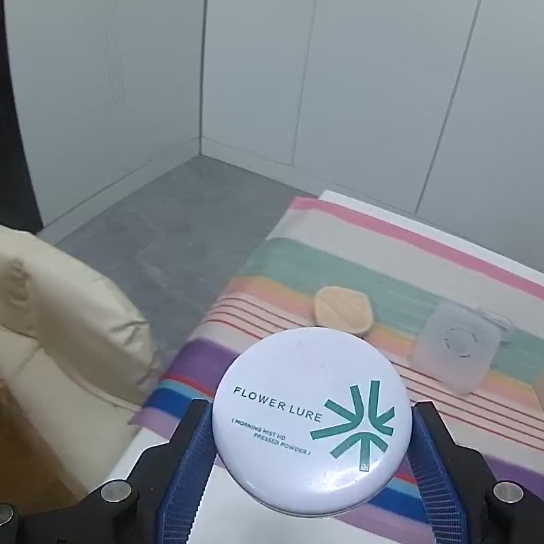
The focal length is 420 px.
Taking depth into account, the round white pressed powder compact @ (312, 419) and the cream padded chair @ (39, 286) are 0.37 m apart.
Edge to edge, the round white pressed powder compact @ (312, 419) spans 0.05 m.
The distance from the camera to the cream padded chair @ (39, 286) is 0.36 m.
